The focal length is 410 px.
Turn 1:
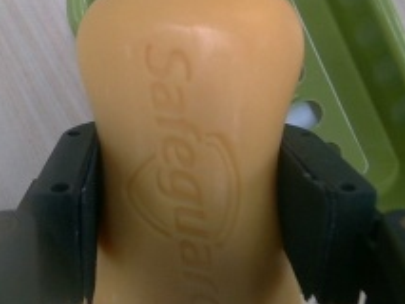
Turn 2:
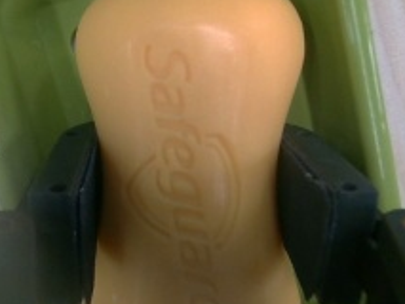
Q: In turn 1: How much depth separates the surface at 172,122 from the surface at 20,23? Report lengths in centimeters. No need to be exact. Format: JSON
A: {"answer_cm": 8}
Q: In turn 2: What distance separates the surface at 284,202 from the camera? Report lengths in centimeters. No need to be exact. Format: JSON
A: {"answer_cm": 9}
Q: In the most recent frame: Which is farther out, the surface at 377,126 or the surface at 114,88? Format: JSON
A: {"answer": "surface at 377,126"}
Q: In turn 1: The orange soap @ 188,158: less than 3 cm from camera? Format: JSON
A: {"answer": false}
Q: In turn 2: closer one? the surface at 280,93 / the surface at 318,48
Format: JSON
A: {"answer": "surface at 280,93"}
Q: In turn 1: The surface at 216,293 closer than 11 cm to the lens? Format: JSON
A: {"answer": true}
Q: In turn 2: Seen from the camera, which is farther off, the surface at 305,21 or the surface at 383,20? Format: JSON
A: {"answer": "surface at 383,20"}
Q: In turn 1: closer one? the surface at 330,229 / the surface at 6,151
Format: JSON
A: {"answer": "surface at 330,229"}
